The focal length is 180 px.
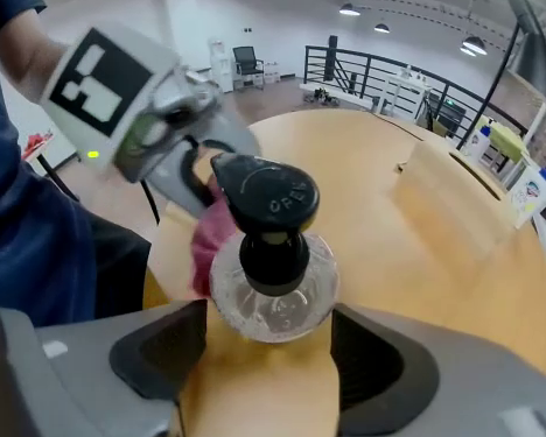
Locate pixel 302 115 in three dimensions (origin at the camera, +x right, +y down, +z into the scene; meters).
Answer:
(0.094, -0.322, 0.504)

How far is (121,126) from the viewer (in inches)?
3.07

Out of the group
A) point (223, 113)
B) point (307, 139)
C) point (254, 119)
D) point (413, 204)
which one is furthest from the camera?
point (254, 119)

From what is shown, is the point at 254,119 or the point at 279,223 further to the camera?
the point at 254,119

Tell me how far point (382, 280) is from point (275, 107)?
2.969 m

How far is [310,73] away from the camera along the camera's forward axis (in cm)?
317.6

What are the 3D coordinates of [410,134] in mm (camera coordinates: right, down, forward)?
(441, -269, 453)

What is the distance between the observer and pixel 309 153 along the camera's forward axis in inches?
14.43

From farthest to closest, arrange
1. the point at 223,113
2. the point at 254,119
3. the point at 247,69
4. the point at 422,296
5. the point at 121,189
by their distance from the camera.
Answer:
the point at 247,69, the point at 254,119, the point at 121,189, the point at 422,296, the point at 223,113

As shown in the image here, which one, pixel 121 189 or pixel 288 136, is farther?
pixel 121 189

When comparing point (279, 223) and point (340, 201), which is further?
point (340, 201)

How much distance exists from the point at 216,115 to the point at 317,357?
23.4 cm

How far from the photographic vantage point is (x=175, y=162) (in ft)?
0.406

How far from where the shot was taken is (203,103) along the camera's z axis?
10.3 cm

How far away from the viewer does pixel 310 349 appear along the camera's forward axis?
0.152 m

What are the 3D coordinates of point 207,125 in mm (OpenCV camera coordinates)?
(-49, -70, 118)

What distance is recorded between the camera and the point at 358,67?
8.226 feet

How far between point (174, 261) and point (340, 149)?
1.295ft

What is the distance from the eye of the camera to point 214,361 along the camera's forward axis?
0.470 feet

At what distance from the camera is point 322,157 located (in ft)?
1.166

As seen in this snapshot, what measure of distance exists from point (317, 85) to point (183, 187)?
386.3 cm

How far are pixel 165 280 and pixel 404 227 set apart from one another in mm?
352

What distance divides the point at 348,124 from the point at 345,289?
0.486m
